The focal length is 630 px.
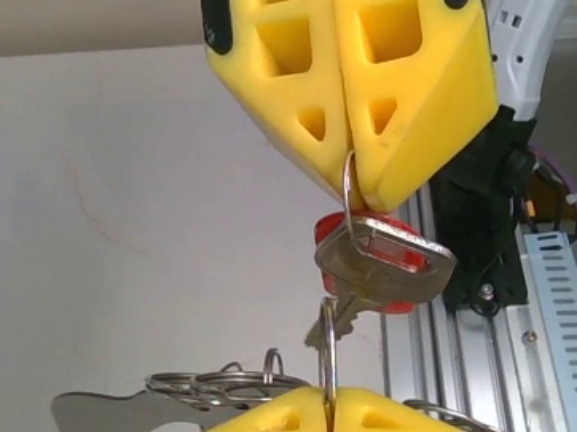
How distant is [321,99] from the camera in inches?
4.27

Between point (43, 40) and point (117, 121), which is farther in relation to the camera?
point (43, 40)

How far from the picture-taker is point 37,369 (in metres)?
0.550

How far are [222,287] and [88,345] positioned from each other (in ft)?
0.407

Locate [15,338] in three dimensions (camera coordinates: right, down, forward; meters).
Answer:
(-0.241, 0.108, 0.571)

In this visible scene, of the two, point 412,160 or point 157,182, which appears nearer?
point 412,160

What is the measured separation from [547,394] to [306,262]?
9.07 inches

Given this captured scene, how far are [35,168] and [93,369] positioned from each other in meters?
0.263

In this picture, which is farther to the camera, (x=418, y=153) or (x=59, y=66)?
(x=59, y=66)

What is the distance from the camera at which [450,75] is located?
103mm

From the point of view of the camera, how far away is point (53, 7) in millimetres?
798

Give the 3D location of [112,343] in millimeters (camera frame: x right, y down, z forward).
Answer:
(-151, 110, 555)

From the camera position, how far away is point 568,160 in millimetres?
614

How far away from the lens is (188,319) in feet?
1.835

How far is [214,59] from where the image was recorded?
0.115m

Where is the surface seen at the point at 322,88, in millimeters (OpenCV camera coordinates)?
(6, -22, 109)

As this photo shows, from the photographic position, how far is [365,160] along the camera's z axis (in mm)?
105

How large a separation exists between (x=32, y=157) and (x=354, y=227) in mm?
671

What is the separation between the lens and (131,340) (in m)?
0.555

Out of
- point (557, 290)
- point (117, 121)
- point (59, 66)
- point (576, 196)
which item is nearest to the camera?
point (557, 290)

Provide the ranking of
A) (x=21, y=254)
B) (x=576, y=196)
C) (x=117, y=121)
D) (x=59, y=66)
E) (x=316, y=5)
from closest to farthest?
1. (x=316, y=5)
2. (x=576, y=196)
3. (x=21, y=254)
4. (x=117, y=121)
5. (x=59, y=66)

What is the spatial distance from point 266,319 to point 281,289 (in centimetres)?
3.1

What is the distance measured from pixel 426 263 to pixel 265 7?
5.6 centimetres
